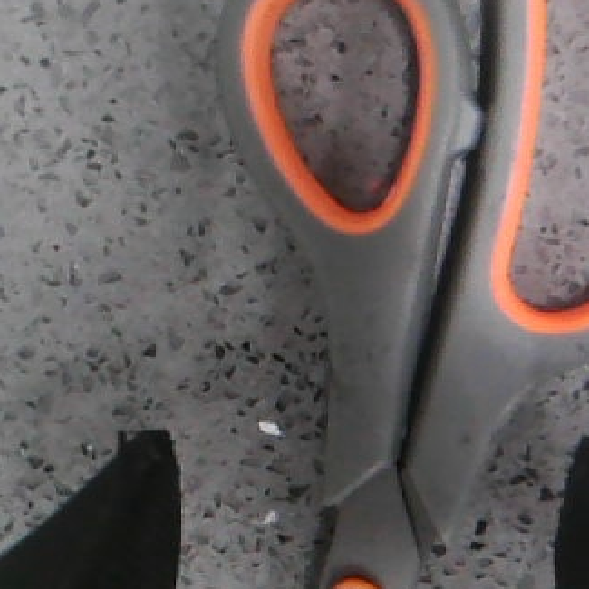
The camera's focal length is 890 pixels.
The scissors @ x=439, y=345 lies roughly 1.3 in from the fingertips.
